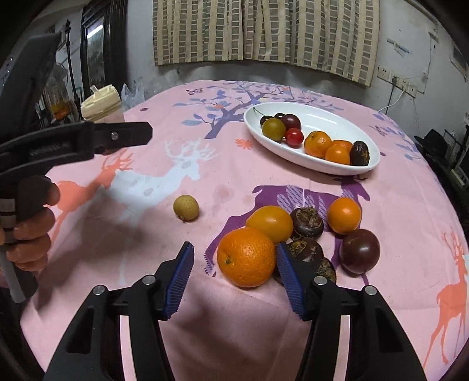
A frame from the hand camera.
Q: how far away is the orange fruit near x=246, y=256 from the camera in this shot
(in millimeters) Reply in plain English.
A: Looks like 114 mm.
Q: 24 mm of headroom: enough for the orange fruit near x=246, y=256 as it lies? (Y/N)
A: N
